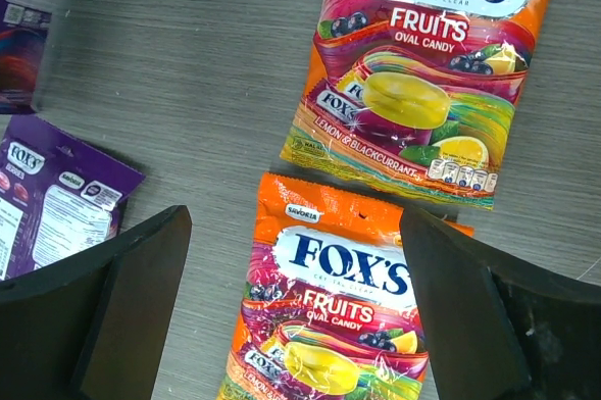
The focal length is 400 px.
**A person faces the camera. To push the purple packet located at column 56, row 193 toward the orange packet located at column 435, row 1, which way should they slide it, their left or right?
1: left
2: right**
1

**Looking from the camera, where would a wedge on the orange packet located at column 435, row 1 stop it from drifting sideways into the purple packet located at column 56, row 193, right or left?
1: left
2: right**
1

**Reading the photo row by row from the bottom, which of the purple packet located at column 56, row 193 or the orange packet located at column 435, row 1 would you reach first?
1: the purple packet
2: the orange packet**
1

